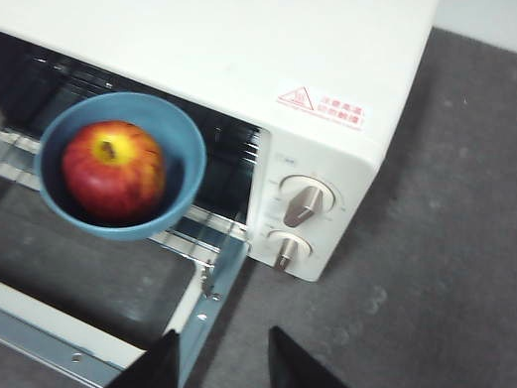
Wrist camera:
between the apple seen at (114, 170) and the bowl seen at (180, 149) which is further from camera Looks like the bowl.
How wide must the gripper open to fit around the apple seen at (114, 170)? 7.2 centimetres, roughly.
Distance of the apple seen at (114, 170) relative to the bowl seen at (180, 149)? About 6.8 centimetres.
